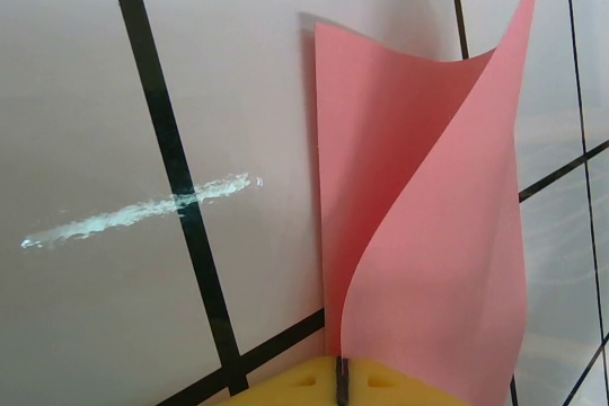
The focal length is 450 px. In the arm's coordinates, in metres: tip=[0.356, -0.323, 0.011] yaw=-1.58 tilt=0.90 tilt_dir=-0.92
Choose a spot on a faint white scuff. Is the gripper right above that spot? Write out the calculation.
Faint white scuff: at (81, 229)
Where the gripper would land: (326, 374)
Offset right in the image ~ -0.049 m
Offset up in the image ~ 0.032 m
Image right, in the arm's axes = (cos(yaw), sin(yaw)) = (cos(-1.58), sin(-1.58)) = (-0.009, -1.000)
Image up, in the arm's axes = (-sin(yaw), cos(yaw)) = (1.000, -0.009)
Move = offset right * image right + offset up * image up = -0.049 * (-0.009, -1.000) + 0.032 * (1.000, -0.009) = (0.032, 0.049) m
Target = tip + move = (0.356, -0.323) + (0.032, 0.049) = (0.388, -0.274) m
Distance to move = sqrt(0.032**2 + 0.049**2) = 0.059 m
Lined up (within 0.02 m)? 0.059 >= 0.02, so no
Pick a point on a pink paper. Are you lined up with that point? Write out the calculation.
Pink paper: at (424, 282)
Where the gripper would land: (326, 374)
Offset right in the image ~ 0.030 m
Offset up in the image ~ 0.018 m
Image right, in the arm's axes = (cos(yaw), sin(yaw)) = (cos(-1.58), sin(-1.58)) = (-0.009, -1.000)
Image up, in the arm's axes = (-sin(yaw), cos(yaw)) = (1.000, -0.009)
Move = offset right * image right + offset up * image up = 0.030 * (-0.009, -1.000) + 0.018 * (1.000, -0.009) = (0.018, -0.030) m
Target = tip + move = (0.356, -0.323) + (0.018, -0.030) = (0.374, -0.353) m
Distance to move = sqrt(0.018**2 + (-0.030)**2) = 0.035 m
Lined up (within 0.02 m)? 0.035 >= 0.02, so no
